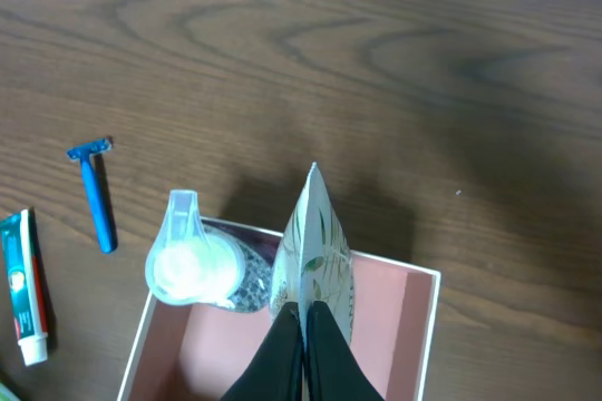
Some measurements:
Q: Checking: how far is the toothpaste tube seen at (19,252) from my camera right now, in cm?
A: The toothpaste tube seen at (19,252) lies at roughly 34.0 cm from the camera.
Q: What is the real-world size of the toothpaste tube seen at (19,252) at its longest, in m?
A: The overall length of the toothpaste tube seen at (19,252) works out to 0.144 m.
